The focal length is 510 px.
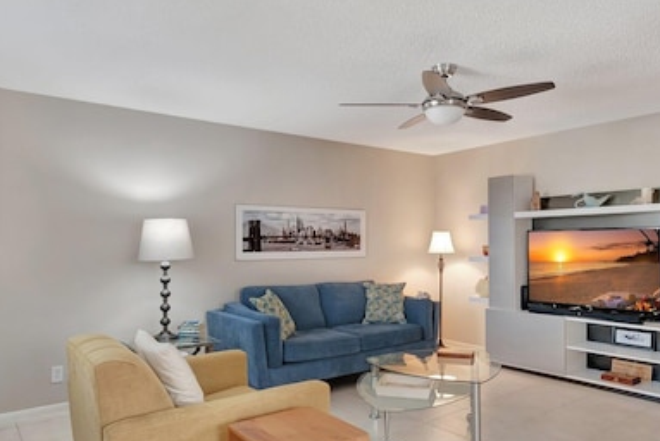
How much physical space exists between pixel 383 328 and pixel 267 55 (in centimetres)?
267

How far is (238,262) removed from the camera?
197 inches

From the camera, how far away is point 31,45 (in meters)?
3.19

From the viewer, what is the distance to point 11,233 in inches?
159

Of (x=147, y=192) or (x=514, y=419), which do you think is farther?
(x=147, y=192)

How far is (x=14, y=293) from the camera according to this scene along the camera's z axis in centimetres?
401

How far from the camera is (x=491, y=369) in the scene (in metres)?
3.37

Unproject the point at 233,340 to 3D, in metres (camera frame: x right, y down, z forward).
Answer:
(-0.78, 1.00, 4.30)

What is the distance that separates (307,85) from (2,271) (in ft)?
8.53

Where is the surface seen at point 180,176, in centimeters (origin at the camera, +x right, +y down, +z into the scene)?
(-130, -38, 473)

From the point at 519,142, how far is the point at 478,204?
34.1 inches

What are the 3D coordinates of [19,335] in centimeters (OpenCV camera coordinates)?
(-228, 86, 401)

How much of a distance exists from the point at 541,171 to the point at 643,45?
7.86 ft

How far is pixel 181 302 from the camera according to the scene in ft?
15.3

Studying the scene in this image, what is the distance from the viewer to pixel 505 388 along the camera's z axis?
4.38 metres

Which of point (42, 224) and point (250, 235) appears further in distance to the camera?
point (250, 235)

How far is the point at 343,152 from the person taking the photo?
18.8 feet

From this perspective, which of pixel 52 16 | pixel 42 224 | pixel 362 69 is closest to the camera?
pixel 52 16

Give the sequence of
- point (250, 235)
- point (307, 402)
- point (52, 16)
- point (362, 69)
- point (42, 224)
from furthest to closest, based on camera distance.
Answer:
point (250, 235) → point (42, 224) → point (362, 69) → point (52, 16) → point (307, 402)

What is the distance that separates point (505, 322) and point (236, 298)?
2685 mm

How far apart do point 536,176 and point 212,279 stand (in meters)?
3.42

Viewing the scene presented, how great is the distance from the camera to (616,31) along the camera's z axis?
8.86ft

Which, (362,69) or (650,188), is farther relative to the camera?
(650,188)
